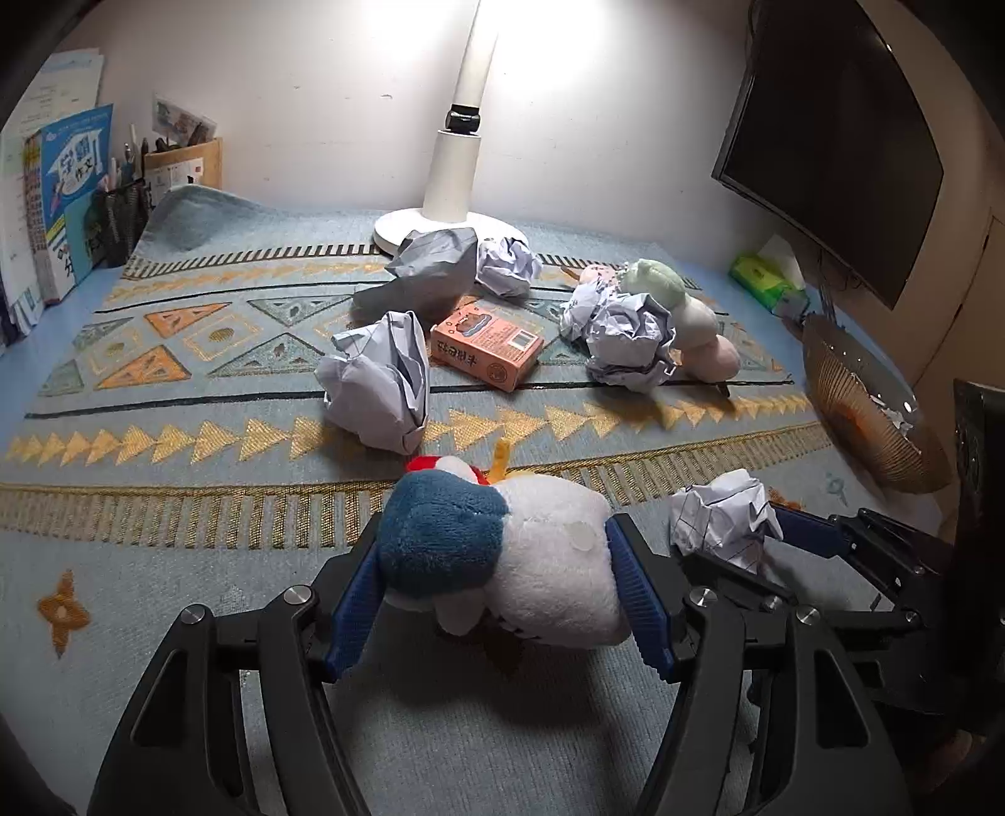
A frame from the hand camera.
(1) Could you estimate the x, y, z coordinates of the green tissue pack relative to the camera? I'd like them in centimetres, and the axes are x right, y down, z forward.
Solution: [46.1, -23.3, 51.7]
(2) pos of the blue-and-white plush toy relative to cam, x right, y down, z forward, in centimetres
Solution: [0.1, 3.6, 9.5]
